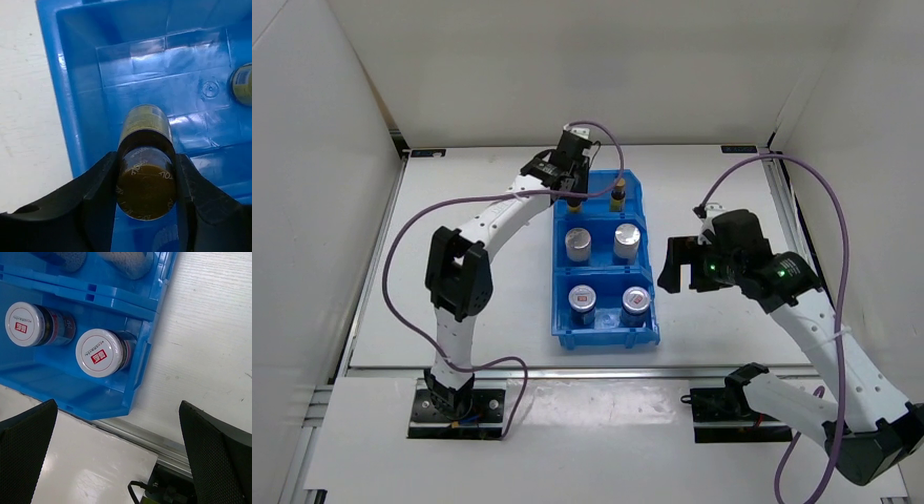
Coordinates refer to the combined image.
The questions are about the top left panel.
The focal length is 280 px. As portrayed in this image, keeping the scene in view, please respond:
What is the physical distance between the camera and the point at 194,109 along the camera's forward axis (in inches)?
11.22

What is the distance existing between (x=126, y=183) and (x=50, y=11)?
0.123 metres

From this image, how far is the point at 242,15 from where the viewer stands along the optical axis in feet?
0.807

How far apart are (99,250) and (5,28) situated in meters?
0.272

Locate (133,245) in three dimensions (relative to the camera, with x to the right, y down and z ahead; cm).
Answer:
(0.8, 13.0, 29.6)

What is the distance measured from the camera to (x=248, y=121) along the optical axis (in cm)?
28.0

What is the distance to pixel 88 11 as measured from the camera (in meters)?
0.186

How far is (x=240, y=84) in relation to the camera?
0.242m

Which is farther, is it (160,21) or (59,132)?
(59,132)

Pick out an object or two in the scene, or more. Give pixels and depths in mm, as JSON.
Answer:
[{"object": "slim amber bottle", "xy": [146, 168], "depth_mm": 130}]

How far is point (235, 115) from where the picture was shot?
0.281m

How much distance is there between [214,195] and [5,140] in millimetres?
276

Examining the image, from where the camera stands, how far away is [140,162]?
133 millimetres

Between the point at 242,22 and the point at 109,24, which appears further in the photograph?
the point at 242,22

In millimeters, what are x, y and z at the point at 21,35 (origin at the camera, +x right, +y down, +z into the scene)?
(-108, -94, 299)

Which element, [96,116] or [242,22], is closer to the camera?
[96,116]

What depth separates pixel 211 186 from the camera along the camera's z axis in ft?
0.309

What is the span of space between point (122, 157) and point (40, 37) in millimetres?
202
